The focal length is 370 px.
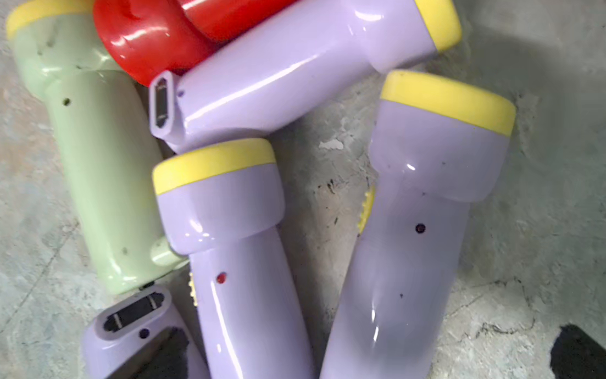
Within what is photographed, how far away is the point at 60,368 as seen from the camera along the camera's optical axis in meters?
0.23

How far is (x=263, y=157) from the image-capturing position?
5.87 inches

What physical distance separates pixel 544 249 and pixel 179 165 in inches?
5.44

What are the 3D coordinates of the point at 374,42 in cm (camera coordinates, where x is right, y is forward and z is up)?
(2.6, 12.6, 5.0)

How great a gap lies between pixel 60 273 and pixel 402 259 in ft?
0.63

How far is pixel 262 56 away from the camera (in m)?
0.14

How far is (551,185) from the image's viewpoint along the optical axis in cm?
12.9

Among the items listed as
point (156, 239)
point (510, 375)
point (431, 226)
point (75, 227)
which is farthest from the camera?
point (75, 227)

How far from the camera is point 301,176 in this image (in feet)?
0.56

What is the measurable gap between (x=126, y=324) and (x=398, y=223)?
12.2 cm

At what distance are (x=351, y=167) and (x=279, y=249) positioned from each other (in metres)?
0.04

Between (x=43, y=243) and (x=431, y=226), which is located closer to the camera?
(x=431, y=226)

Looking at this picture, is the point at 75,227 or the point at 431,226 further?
the point at 75,227

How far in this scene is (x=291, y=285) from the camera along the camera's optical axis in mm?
155

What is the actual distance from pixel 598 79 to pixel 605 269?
0.07 metres

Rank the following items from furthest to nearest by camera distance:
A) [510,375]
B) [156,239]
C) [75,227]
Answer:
[75,227] > [156,239] > [510,375]

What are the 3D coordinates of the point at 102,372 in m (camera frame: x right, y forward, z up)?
(-0.075, 0.167, -0.064)

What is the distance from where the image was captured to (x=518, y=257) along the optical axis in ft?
0.45

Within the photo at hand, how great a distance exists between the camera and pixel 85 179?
0.567 ft

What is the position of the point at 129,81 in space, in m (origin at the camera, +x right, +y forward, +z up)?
(-0.080, 0.184, 0.049)

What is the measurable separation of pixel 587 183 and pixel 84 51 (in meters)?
0.21

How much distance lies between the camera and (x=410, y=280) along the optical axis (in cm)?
12.2

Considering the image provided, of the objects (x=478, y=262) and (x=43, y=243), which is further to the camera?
(x=43, y=243)
